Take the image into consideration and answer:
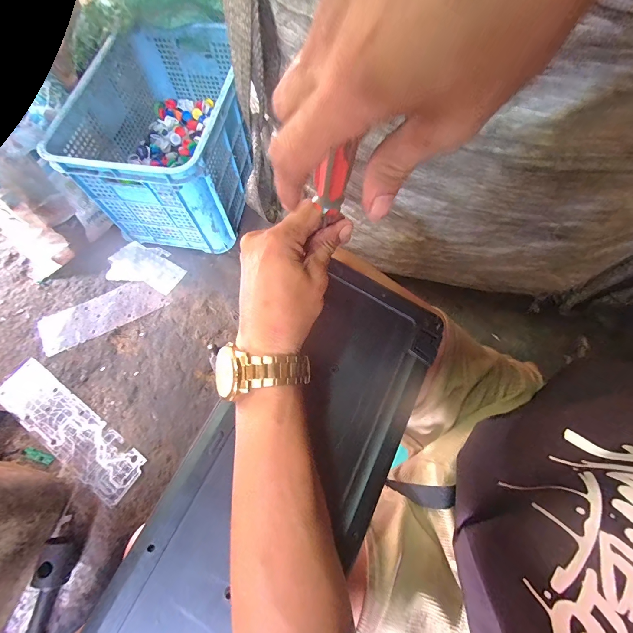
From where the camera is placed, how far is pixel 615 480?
20.9 centimetres

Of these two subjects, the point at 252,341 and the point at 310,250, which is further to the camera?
the point at 310,250

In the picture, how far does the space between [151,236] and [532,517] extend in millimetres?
967

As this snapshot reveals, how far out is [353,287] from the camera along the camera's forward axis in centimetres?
33.1

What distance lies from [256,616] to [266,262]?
21.7cm

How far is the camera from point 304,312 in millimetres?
235

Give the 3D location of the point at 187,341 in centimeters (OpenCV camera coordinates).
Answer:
(-33.7, 6.5, 80.8)

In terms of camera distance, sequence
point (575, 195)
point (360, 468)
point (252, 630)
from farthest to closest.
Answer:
point (575, 195), point (360, 468), point (252, 630)

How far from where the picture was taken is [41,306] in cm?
81.7

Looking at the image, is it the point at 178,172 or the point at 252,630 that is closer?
the point at 252,630

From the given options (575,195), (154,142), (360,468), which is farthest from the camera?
(154,142)

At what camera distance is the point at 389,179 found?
15.8 centimetres

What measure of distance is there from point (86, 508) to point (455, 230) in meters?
0.932

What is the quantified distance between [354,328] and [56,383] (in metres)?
0.794

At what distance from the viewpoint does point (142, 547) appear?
0.237 metres

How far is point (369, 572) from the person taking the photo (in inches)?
11.61

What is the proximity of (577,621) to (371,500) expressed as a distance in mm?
147

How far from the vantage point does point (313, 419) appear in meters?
0.292

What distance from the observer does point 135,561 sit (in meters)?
0.233

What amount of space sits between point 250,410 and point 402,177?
179 millimetres

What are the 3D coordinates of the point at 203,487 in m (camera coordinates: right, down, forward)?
(-0.094, 0.142, 0.259)

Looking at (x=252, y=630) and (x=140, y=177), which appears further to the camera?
(x=140, y=177)

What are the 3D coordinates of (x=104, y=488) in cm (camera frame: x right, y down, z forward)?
(-45.3, 36.9, 66.5)
